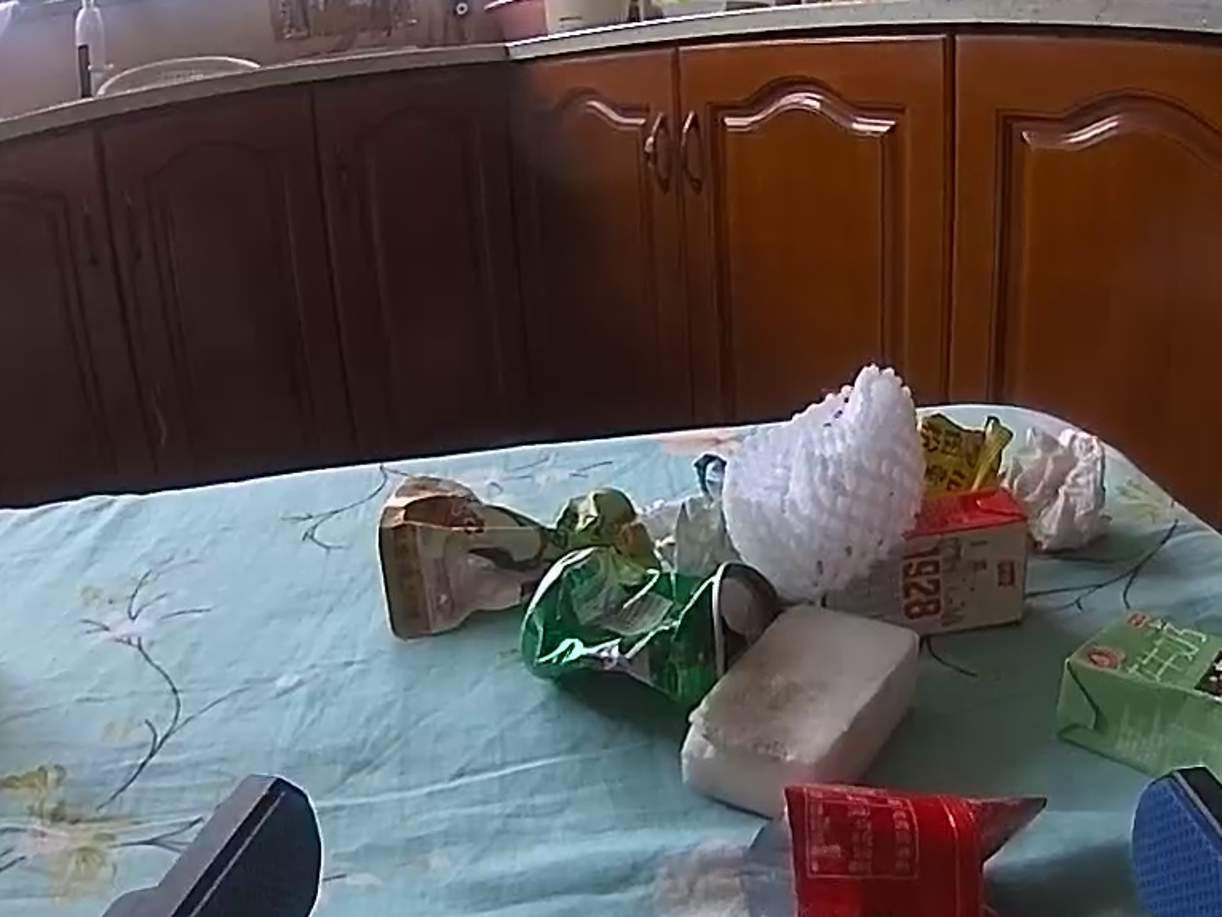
(1) As a shutter curtain closes across the frame starting from the right, which is hidden last, the green wrapper at (x=628, y=620) or the red snack wrapper at (x=900, y=916)?
Solution: the green wrapper
(2) The arm must reach the red snack wrapper at (x=900, y=916), starting from the green wrapper at (x=628, y=620); which direction across the image is that, left or right?
Solution: right
